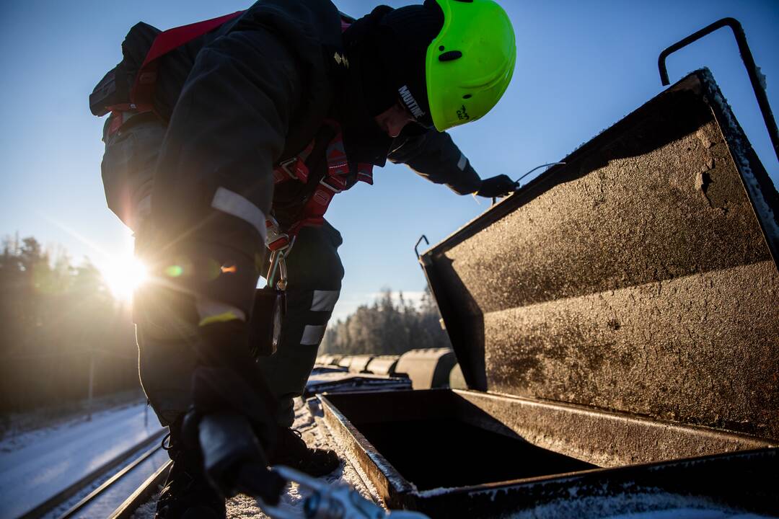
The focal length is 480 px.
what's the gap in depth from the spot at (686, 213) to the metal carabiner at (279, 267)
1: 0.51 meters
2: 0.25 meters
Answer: 2
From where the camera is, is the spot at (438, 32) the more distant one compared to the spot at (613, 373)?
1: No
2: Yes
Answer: 1
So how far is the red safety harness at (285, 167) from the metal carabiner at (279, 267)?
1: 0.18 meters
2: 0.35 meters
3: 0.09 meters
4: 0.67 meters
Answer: 2
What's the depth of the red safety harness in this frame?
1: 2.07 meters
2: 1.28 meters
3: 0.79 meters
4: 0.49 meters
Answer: 2
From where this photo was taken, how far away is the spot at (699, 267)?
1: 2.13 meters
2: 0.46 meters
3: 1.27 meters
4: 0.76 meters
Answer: 3
